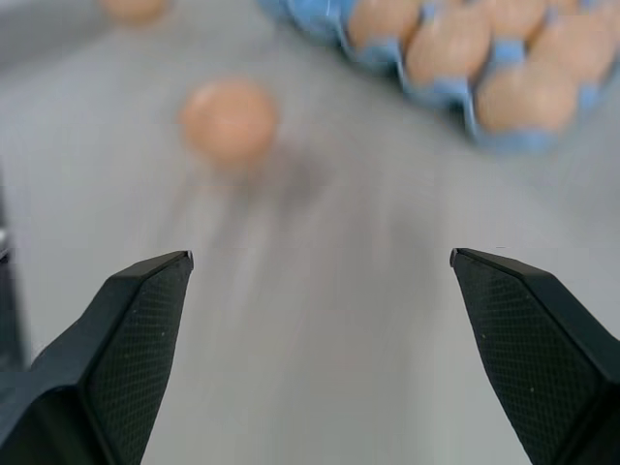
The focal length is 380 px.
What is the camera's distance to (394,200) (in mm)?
182

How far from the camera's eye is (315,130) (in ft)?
0.677

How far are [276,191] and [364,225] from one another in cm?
4.7

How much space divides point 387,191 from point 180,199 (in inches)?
3.96

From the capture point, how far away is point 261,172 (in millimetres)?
195

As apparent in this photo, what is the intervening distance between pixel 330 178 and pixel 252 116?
0.158 feet

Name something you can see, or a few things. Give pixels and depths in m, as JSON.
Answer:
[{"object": "carton", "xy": [505, 57], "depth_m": 0.188}]

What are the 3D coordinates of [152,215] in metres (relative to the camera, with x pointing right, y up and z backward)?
(-0.073, 0.008, -0.182)

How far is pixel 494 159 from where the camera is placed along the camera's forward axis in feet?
0.643

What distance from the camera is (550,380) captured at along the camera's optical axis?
0.210ft

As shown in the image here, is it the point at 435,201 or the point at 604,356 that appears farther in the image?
the point at 435,201

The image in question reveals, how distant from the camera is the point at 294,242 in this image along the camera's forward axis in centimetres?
17.4

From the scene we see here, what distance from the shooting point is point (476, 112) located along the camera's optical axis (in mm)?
185

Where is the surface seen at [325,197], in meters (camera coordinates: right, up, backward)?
(0.010, 0.017, -0.185)

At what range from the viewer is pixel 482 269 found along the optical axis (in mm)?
88

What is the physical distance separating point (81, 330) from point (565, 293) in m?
0.084
